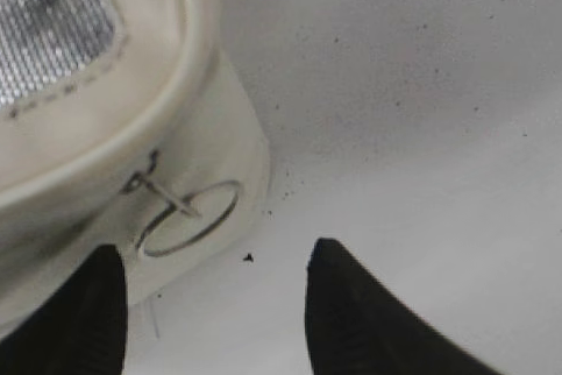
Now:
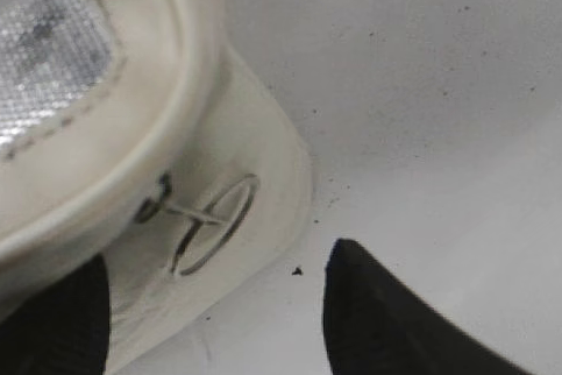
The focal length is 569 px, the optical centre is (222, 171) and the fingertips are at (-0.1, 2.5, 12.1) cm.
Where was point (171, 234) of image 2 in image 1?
[145, 211]
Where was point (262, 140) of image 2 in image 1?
[233, 127]
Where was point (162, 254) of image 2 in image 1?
[132, 228]
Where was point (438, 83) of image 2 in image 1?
[392, 93]
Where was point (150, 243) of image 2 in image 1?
[126, 216]
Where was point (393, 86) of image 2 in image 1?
[352, 92]
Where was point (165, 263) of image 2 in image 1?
[134, 238]
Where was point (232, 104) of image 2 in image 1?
[214, 93]
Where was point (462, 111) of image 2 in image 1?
[412, 121]
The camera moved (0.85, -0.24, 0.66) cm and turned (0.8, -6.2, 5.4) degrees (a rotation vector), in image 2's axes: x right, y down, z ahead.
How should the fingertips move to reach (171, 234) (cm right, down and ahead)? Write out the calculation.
Match in image 1: (145, 211)
Lens distortion: small
Corrected for the turn = (145, 211) rotated by (-0.8, 6.2, -5.4) degrees = (211, 223)
Disparity in x = 211 - 171 = 40 px
Pixels from centre = 211 - 222 = -11 px
Depth = (focal length * move right - pixels from centre * move ahead) / disparity = (569 * 0.85 - (-11) * 0.66) / 40 = (483.65 - (-7.26)) / 40 = 490.91 / 40 = 12.3 cm
Right of the camera = (x - centre x) * depth / focal length = (171 - 222) * 12.3 / 569 = -1.1 cm
Down from the camera = (y - centre y) * depth / focal length = (234 - 171) * 12.3 / 569 = 1.4 cm
Offset = (right, down, depth) - fingertips = (-1.1, 1.4, 12.3) - (-0.1, 2.5, 12.1) = (-1.0, -1.1, 0.2) cm
If I closed now, would that point be between the fingertips? maybe
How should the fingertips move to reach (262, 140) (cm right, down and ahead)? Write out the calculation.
Match in image 1: (233, 127)
Lens distortion: small
Corrected for the turn = (233, 127) rotated by (-0.8, 6.2, -5.4) degrees = (291, 131)
Disparity in x = 291 - 262 = 29 px
Pixels from centre = 291 - 222 = 69 px
Depth = (focal length * move right - pixels from centre * move ahead) / disparity = (569 * 0.85 - 69 * 0.66) / 29 = (483.65 - 45.54) / 29 = 438.11 / 29 = 15.1 cm
Right of the camera = (x - centre x) * depth / focal length = (262 - 222) * 15.1 / 569 = 1.1 cm
Down from the camera = (y - centre y) * depth / focal length = (140 - 171) * 15.1 / 569 = -0.8 cm
Offset = (right, down, depth) - fingertips = (1.1, -0.8, 15.1) - (-0.1, 2.5, 12.1) = (1.2, -3.3, 3.0) cm
If I closed now, would that point be between the fingertips? no
